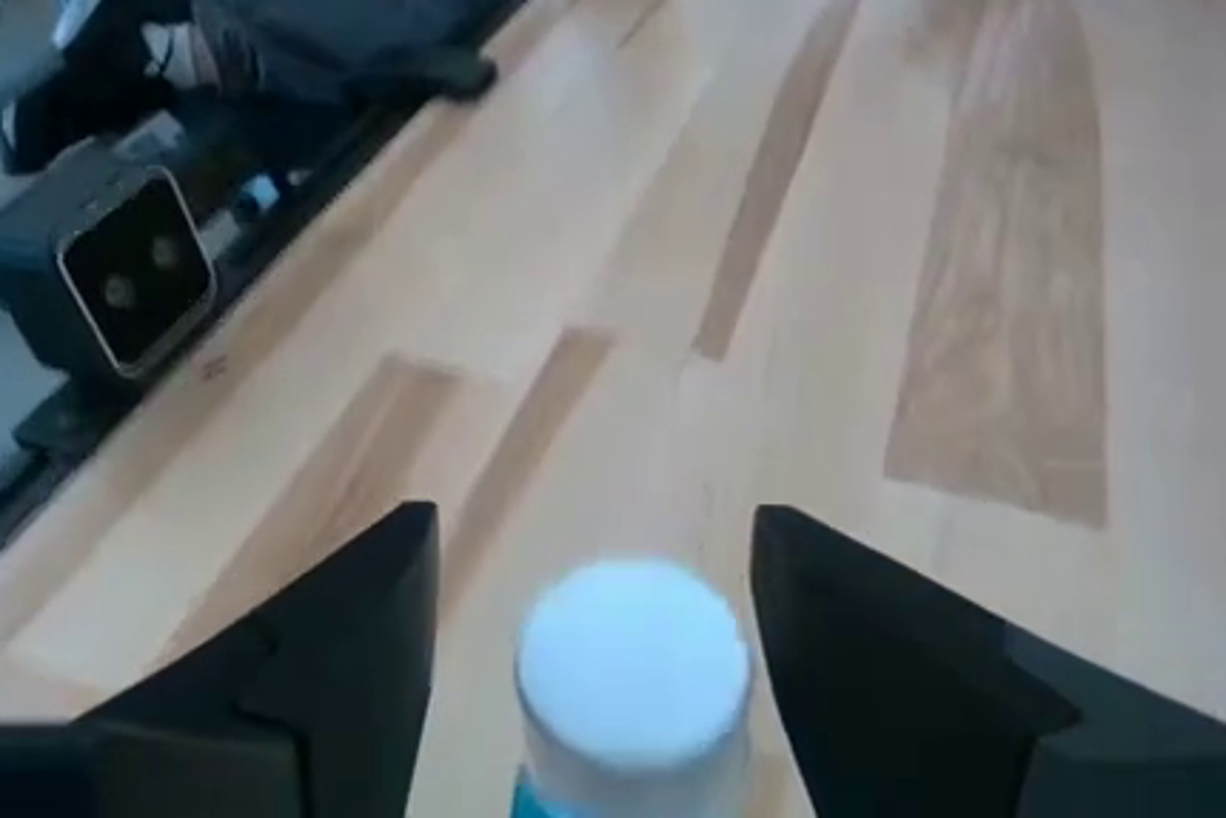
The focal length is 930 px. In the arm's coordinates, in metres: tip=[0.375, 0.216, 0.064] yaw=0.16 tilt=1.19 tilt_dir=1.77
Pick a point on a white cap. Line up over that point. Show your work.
White cap: pixel (637, 671)
Where the gripper would land: (612, 812)
Gap right in the image ≈ 0.002 m
Gap up in the image ≈ -0.025 m, ignoring height (the point only appears above the landing spot because of the viewpoint)
Image right, in the arm's axes = (cos(yaw), sin(yaw)) = (cos(0.16), sin(0.16)) = (0.987, 0.159)
Image up, in the arm's axes = (-sin(yaw), cos(yaw)) = (-0.159, 0.987)
Move = gap right · image right + gap up · image up = 0.002 · (0.987, 0.159) + (-0.025) · (-0.159, 0.987) = (0.006, -0.024) m
New position = tip + move = (0.375, 0.216) + (0.006, -0.024) = (0.381, 0.192) m
Length of the move = √(0.006² + (-0.024)²) = 0.025 m
Lined up to begin with (within 0.02 m)? 0.025 ≥ 0.02, so no
